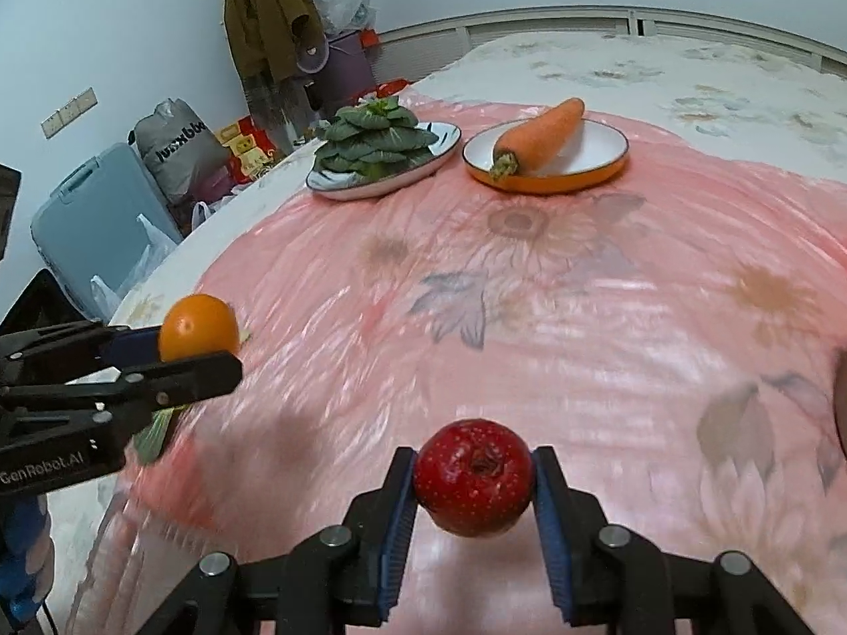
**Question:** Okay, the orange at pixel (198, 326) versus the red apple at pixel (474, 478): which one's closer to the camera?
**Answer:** That's the red apple.

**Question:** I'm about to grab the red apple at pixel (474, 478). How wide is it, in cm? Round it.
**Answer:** Somewhere near 3 centimetres.

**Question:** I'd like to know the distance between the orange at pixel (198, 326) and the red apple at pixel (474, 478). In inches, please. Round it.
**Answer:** It comes to 5 inches.

